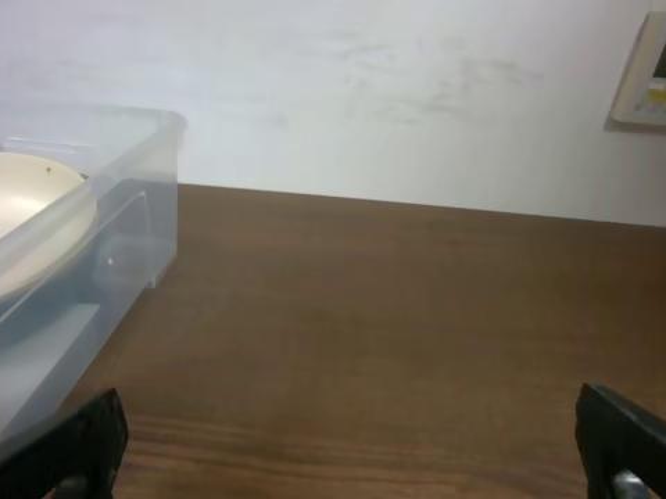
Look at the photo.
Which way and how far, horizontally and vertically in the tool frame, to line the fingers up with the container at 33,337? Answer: 16.7 centimetres left; 7.4 centimetres down
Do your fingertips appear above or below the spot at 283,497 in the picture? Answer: above
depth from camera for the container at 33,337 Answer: 24.2 centimetres
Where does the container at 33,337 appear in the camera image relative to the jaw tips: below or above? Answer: above
